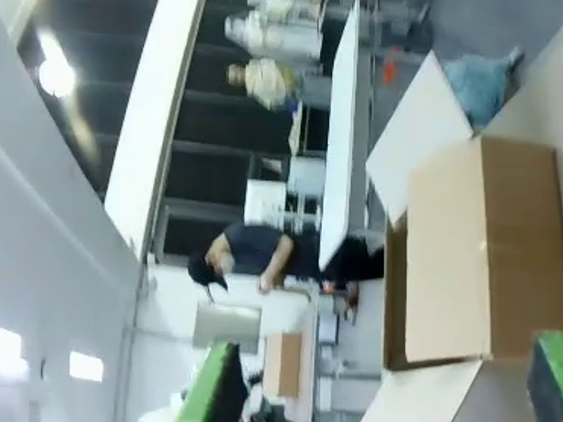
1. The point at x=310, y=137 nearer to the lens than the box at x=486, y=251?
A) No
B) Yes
A) No
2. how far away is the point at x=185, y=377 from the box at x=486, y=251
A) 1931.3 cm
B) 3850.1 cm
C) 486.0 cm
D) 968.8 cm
C) 486.0 cm
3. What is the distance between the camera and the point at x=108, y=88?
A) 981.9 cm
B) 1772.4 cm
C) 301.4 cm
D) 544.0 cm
D) 544.0 cm
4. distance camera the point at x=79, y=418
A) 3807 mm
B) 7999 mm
A) 3807 mm
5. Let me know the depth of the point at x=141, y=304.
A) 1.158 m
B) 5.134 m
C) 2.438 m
B) 5.134 m
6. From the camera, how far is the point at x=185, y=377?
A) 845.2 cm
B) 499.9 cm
B) 499.9 cm
